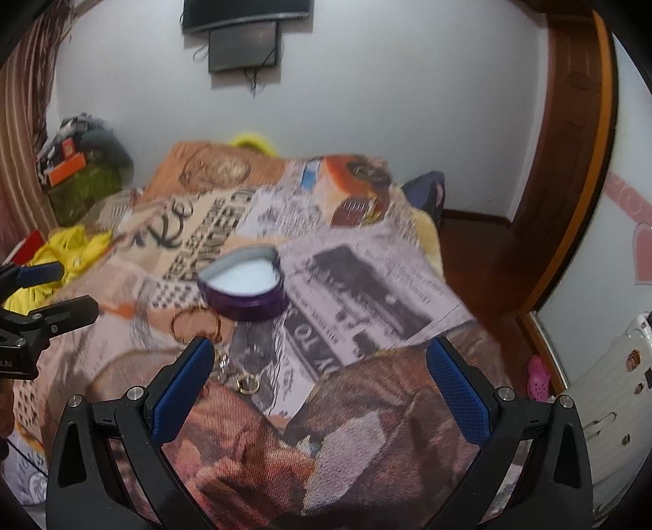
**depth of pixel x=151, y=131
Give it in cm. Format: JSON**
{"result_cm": 120.1}

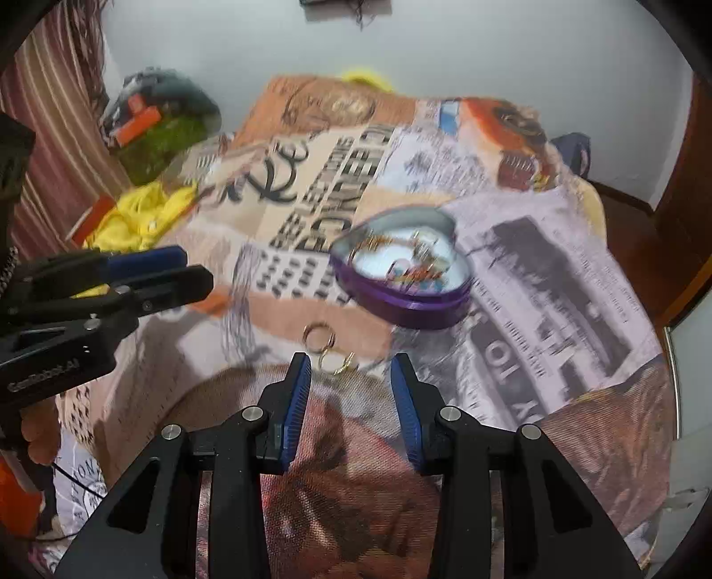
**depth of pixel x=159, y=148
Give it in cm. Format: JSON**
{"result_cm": 109.8}

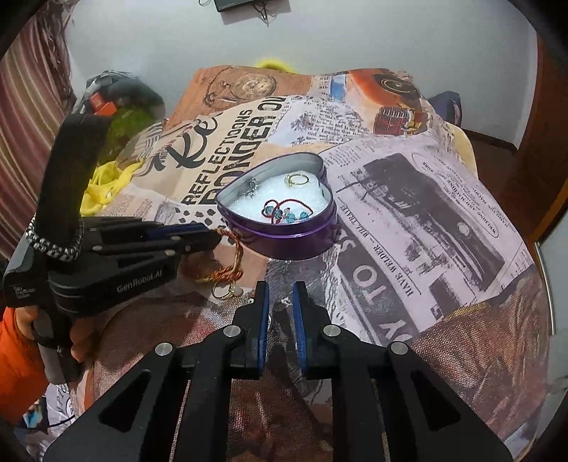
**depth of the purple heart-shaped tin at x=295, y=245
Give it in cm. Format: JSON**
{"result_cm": 14.7}

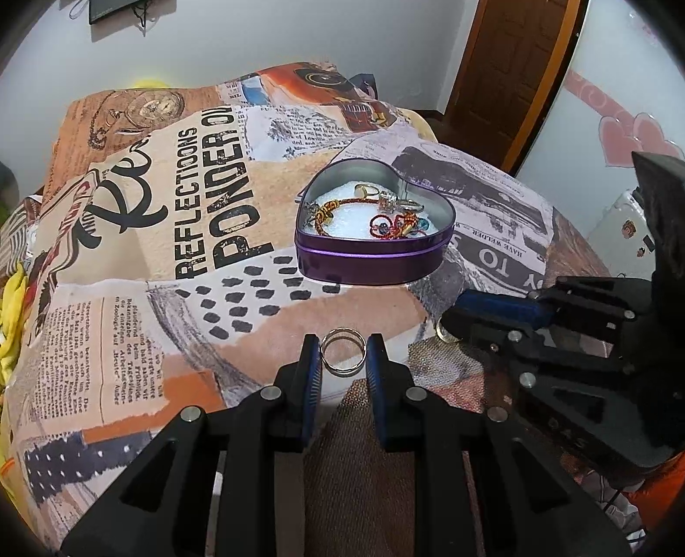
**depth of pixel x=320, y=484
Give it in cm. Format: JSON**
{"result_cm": 8.2}

